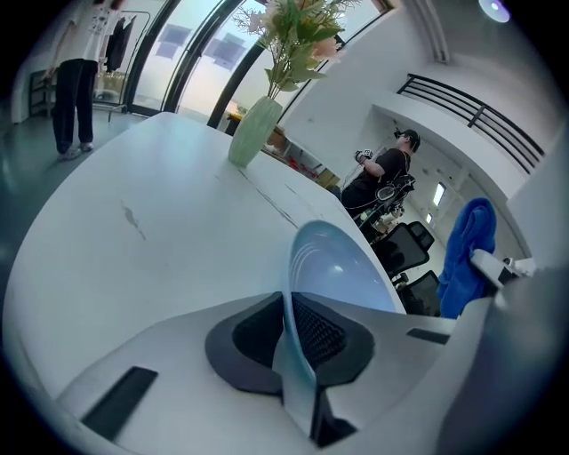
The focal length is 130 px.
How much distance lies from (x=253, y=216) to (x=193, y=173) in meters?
0.100

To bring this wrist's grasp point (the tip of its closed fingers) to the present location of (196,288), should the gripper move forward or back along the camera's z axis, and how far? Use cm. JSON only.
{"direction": "back", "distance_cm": 2.6}

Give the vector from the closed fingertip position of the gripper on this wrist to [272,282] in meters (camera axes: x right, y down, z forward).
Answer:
(-0.020, 0.003, 0.018)

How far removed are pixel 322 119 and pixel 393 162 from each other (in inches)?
66.54

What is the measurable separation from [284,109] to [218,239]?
104.36 inches

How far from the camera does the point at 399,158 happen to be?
2.825 feet

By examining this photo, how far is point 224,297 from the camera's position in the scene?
0.305 feet

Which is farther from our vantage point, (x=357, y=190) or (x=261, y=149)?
(x=261, y=149)

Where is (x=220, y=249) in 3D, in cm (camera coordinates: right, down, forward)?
(-6.0, 2.1, 11.6)

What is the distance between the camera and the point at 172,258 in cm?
8.4

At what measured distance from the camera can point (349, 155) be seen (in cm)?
261.9

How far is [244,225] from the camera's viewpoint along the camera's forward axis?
15.2cm

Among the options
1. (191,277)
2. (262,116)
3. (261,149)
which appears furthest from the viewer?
(261,149)

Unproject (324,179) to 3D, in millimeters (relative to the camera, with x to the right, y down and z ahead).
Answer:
(773, -915, 2439)

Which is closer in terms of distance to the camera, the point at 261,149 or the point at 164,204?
the point at 164,204

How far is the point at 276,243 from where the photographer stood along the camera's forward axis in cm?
16.7

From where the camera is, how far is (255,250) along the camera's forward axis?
0.461 feet

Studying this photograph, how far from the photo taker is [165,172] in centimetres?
12.1

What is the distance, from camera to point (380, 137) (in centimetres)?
234.9

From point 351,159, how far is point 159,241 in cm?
346.0

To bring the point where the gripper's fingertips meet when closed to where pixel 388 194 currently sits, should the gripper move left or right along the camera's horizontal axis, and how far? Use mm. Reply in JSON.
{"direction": "right", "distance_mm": 925}

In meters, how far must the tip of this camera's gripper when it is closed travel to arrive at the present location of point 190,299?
0.082

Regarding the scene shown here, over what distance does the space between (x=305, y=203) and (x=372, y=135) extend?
3349 millimetres

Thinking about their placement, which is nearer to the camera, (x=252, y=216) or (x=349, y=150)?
(x=252, y=216)

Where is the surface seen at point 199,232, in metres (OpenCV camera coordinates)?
(-0.079, 0.005, 0.112)

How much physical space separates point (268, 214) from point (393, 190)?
1.296 metres

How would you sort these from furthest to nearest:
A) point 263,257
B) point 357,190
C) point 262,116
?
1. point 357,190
2. point 262,116
3. point 263,257
